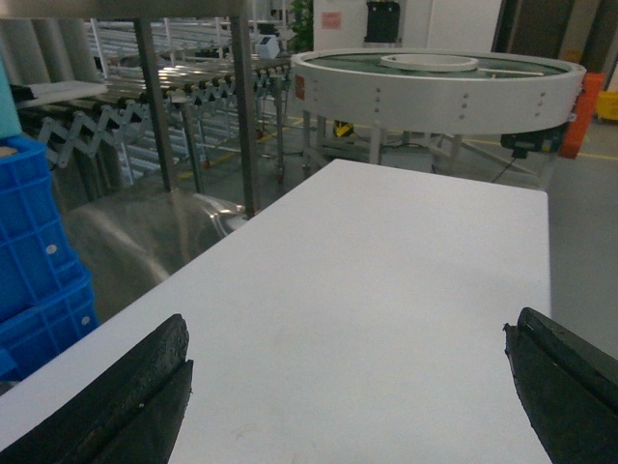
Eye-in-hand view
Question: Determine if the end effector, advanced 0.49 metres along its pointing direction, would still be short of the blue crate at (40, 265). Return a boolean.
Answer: False

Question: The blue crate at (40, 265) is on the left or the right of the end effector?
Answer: Left.

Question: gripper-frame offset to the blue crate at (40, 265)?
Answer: Left by 0.307 metres, down by 0.165 metres and forward by 0.275 metres.

